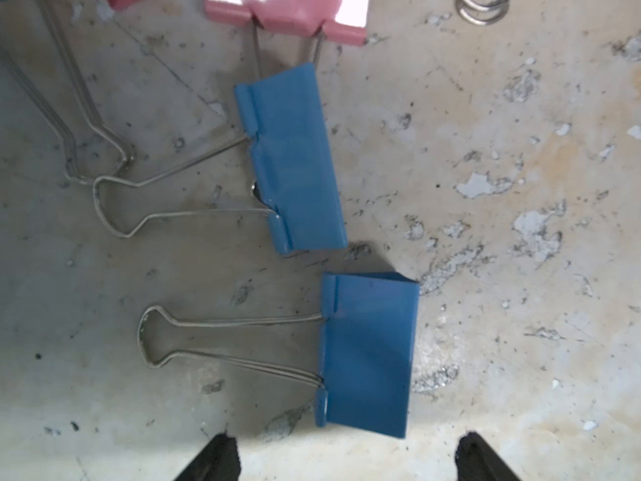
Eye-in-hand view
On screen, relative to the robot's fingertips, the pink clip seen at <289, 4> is higher.
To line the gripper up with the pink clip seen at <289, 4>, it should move 1 inch left and 4 inches up.
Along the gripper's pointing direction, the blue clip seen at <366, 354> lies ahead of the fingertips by 1 inch.
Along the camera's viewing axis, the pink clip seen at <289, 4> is 4 inches out.
